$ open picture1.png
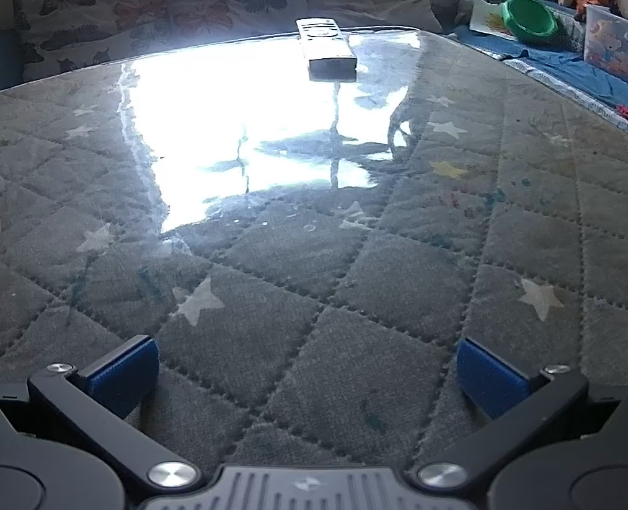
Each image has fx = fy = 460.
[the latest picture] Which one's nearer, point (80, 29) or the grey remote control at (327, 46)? the grey remote control at (327, 46)
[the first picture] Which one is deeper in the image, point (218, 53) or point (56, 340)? point (218, 53)
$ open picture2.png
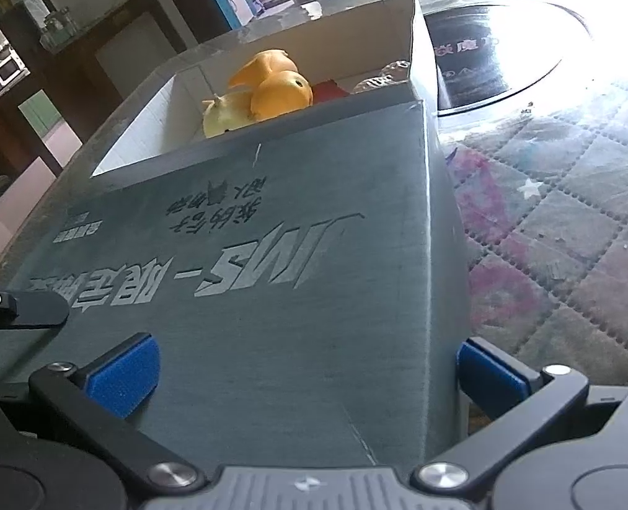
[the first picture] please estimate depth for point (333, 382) 5.6 in
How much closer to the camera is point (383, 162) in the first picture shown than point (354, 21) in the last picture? 5.3 in
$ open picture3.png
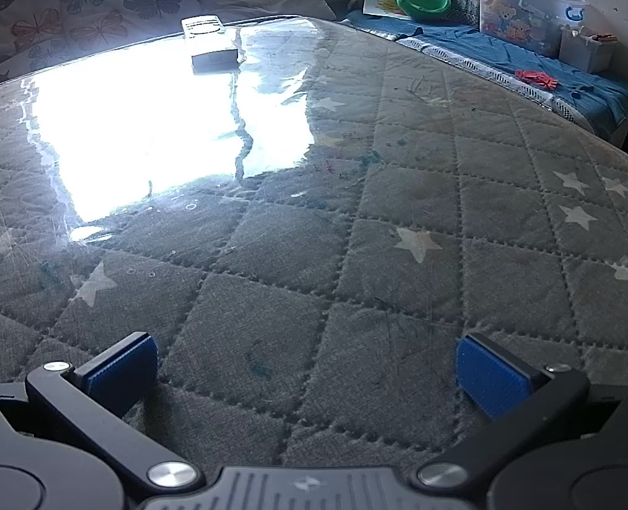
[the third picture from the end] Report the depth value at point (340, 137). 10.7 in
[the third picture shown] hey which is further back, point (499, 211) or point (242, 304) point (499, 211)
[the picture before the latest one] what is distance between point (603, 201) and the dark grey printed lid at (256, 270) 7.2 in
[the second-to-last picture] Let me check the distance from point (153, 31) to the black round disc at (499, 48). 95.0 in
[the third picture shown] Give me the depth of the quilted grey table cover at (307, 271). 6.9 in
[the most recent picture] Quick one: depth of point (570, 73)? 59.6 in
